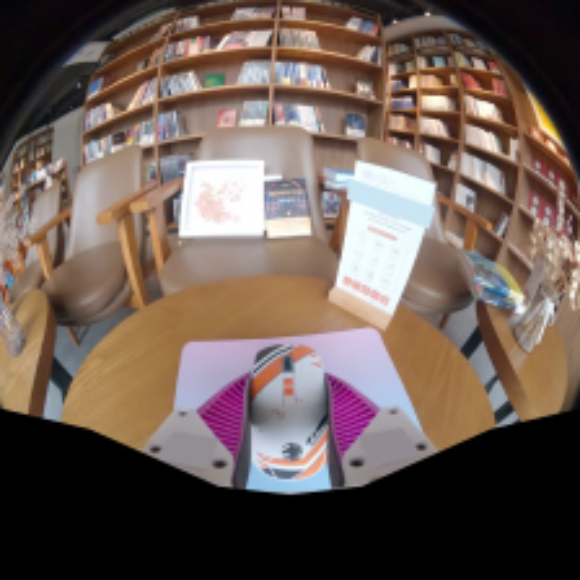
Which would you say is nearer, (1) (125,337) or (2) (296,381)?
(2) (296,381)

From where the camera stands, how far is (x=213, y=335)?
11.22 inches

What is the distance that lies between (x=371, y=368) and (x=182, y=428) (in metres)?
0.232

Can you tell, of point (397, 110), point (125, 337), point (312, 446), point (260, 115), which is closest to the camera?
point (312, 446)

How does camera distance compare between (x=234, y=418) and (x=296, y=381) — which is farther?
(x=296, y=381)

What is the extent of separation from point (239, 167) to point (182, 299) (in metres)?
0.563

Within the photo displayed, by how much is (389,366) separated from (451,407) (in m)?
0.112

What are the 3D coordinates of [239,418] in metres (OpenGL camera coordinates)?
(-0.025, -0.064, -0.098)

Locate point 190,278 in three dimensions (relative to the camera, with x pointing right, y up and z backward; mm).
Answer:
(-253, 27, -536)

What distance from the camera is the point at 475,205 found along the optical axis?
1537mm

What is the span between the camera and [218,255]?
630 millimetres

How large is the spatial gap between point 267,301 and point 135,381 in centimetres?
22.5

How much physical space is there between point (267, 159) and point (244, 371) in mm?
755

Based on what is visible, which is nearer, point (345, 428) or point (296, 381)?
point (345, 428)

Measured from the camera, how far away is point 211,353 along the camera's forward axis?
0.260 metres

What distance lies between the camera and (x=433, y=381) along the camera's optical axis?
0.235 metres

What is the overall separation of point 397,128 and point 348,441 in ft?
11.761

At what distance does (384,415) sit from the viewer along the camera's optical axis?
0.092 m

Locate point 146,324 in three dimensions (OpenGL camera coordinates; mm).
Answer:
(-214, -53, -285)

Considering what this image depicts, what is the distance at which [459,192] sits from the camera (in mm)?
1595

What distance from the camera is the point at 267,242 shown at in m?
0.707

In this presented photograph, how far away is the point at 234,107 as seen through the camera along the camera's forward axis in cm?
131.9

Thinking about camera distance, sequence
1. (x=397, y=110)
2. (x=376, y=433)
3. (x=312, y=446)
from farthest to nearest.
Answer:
(x=397, y=110) > (x=312, y=446) > (x=376, y=433)
